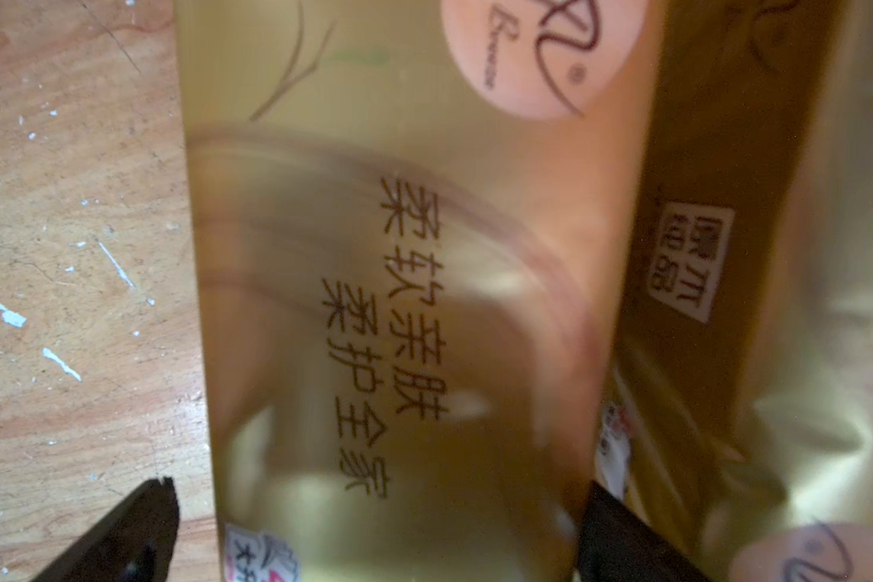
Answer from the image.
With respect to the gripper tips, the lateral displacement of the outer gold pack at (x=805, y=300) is 8 cm to the right.
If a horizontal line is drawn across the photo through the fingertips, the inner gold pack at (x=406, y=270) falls above it.
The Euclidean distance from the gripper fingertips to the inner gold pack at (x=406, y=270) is 6 cm.
